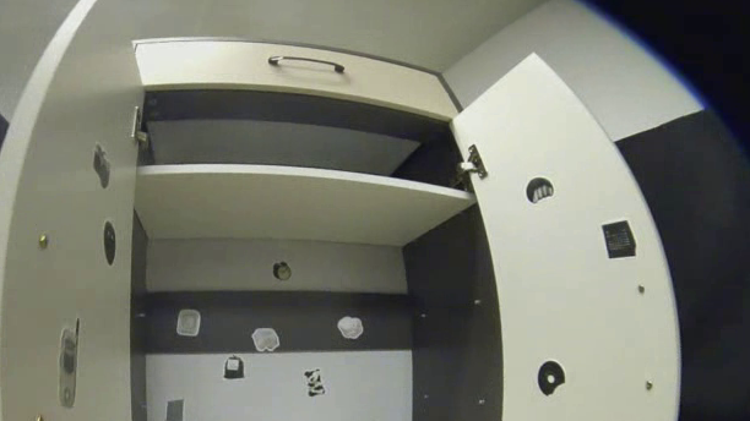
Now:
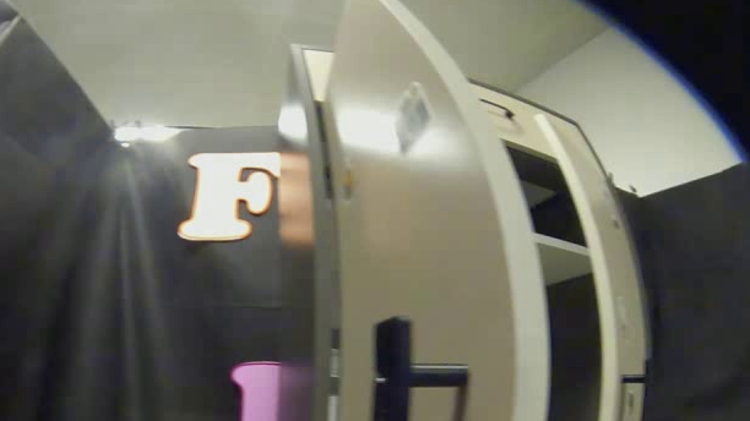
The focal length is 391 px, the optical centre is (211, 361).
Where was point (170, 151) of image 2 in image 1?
hidden
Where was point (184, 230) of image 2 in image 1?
hidden
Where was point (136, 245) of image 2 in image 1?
hidden
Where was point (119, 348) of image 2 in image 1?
hidden
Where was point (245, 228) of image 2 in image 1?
hidden
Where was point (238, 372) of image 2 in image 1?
hidden
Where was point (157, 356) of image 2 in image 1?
hidden
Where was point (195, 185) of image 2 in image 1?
hidden
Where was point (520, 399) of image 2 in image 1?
out of view
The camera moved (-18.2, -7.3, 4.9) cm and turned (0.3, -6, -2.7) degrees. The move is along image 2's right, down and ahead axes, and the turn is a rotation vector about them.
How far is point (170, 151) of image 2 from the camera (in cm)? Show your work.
In image 1: hidden, so can't triangulate
Depth ≈ 96.5 cm
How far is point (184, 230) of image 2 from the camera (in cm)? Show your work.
In image 1: hidden, so can't triangulate
Depth ≈ 92.1 cm
